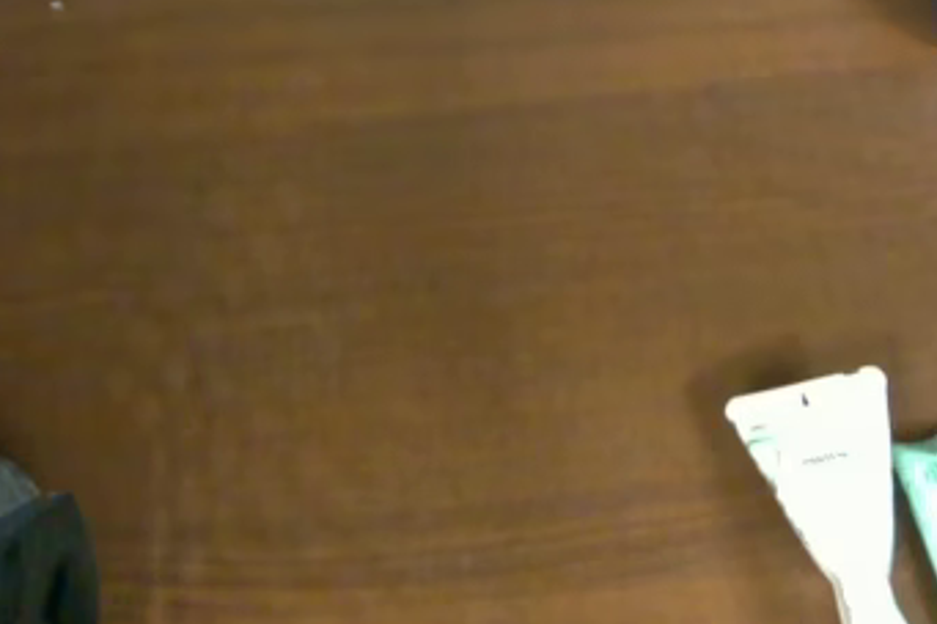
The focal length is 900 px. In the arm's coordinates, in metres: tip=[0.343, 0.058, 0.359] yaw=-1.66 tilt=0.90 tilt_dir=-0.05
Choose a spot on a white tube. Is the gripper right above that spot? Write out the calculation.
White tube: pixel (814, 427)
Going straight down, the gripper lands at: (573, 618)
Error right in the picture ≈ 0.119 m
Error up in the picture ≈ 0.086 m
Picture right, in the arm's axes = (cos(yaw), sin(yaw)) = (cos(-1.66), sin(-1.66)) = (-0.089, -0.996)
Picture up, in the arm's axes = (-sin(yaw), cos(yaw)) = (0.996, -0.089)
Move = error right × picture right + error up × picture up = 0.119 × (-0.089, -0.996) + 0.086 × (0.996, -0.089) = (0.075, -0.126) m
Goal = tip + move = (0.343, 0.058) + (0.075, -0.126) = (0.418, -0.068) m
Length of the move = √(0.075² + (-0.126)²) = 0.147 m
Lined up (within 0.02 m)? 0.147 ≥ 0.02, so no
